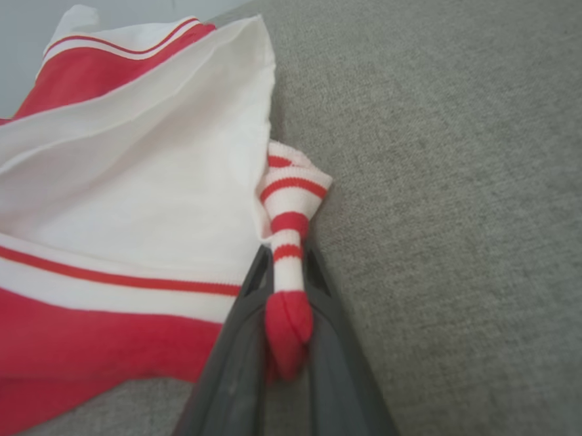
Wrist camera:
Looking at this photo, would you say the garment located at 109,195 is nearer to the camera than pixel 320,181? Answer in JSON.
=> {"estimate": false}
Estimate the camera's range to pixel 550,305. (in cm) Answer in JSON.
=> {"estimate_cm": 7.1}
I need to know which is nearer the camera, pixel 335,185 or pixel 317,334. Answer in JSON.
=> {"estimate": "pixel 317,334"}
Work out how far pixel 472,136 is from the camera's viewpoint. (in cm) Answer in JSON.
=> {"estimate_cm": 9.9}
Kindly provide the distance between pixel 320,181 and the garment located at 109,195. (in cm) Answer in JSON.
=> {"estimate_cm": 8.3}
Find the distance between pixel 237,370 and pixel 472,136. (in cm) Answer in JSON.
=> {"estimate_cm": 9.4}
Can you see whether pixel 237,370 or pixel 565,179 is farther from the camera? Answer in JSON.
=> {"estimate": "pixel 565,179"}
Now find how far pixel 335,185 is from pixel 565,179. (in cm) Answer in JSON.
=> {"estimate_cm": 6.3}
